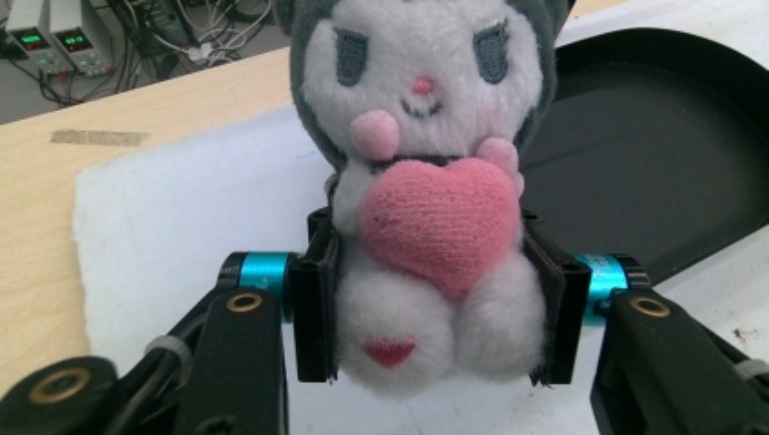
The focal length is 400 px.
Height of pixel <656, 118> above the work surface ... 1.5 cm.
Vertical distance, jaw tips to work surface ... 11.1 cm.
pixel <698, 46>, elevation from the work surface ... 4.1 cm.
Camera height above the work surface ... 21.2 cm.
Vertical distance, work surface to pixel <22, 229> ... 0.0 cm.
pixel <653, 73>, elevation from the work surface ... 1.7 cm.
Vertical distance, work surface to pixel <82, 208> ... 1.6 cm.
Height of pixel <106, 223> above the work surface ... 1.6 cm.
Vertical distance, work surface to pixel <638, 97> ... 1.6 cm.
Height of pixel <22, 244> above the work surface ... 0.0 cm.
